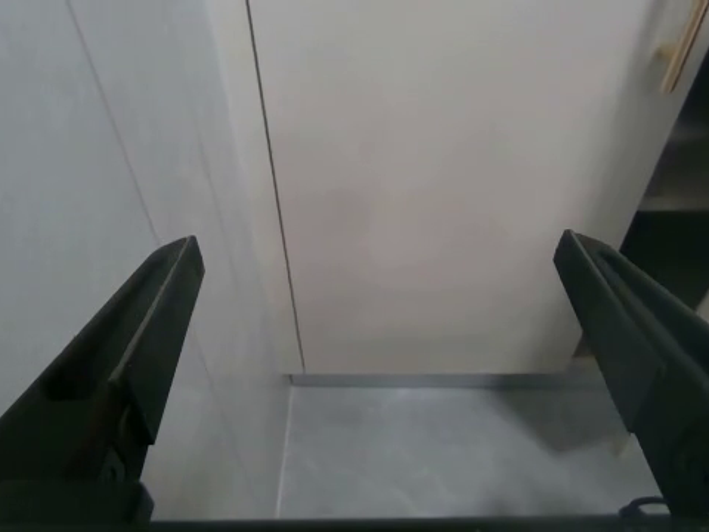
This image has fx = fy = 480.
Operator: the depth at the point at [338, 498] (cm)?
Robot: about 68.2 centimeters
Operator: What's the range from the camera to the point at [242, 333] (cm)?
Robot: about 50.3 centimeters
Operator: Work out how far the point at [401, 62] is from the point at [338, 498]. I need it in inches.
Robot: about 22.6 inches
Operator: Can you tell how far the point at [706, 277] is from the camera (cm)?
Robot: about 60.9 centimeters
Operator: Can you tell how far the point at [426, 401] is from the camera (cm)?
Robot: about 78.1 centimeters
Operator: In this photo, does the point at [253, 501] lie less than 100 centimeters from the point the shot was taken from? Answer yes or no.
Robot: yes
